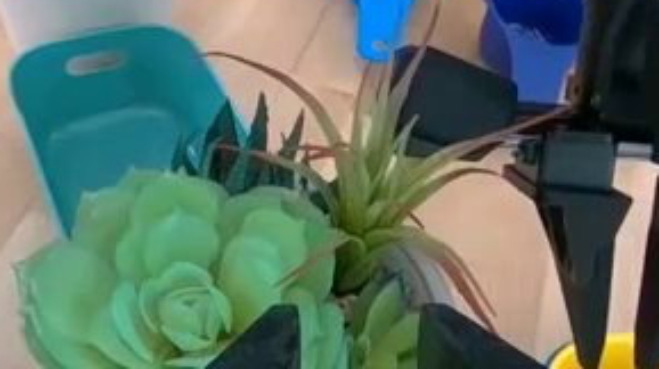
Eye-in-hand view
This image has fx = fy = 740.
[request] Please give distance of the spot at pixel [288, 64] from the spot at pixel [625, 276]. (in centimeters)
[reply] Close to 26.1 centimeters.
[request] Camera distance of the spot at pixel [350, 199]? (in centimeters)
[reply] 22.8 centimeters, roughly.
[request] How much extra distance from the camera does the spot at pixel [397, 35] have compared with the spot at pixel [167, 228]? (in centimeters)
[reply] Looks like 32.1 centimeters.
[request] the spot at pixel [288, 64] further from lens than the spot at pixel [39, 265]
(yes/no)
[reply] Yes.
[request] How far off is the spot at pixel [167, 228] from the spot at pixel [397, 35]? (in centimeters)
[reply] I'd say 35.7 centimeters.
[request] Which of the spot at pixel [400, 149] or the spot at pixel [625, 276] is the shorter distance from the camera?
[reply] The spot at pixel [400, 149] is closer to the camera.
